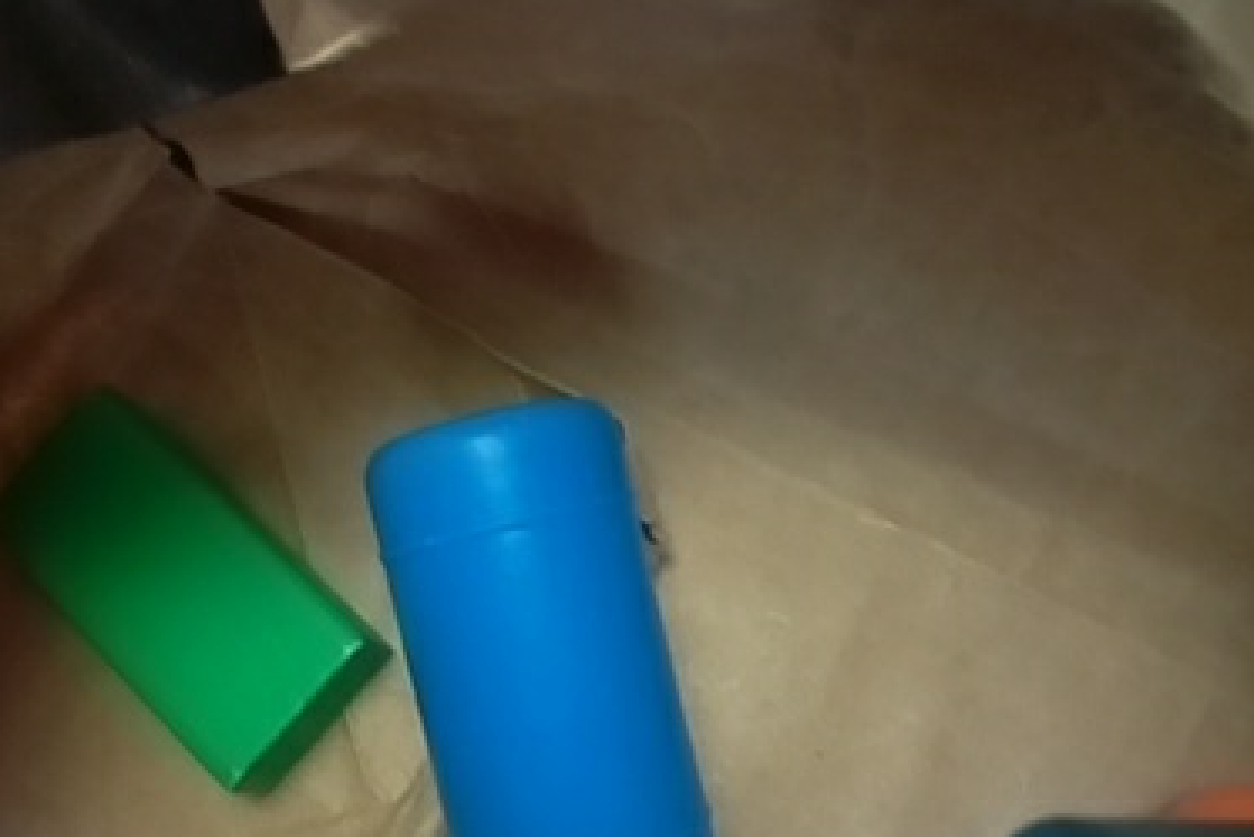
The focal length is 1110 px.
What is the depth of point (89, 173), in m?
0.154
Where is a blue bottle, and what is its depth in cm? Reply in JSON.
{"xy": [566, 818], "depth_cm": 13.0}
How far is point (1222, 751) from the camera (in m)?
0.153
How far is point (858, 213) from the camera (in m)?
0.145
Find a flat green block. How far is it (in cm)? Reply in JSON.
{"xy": [179, 579], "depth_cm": 16.3}
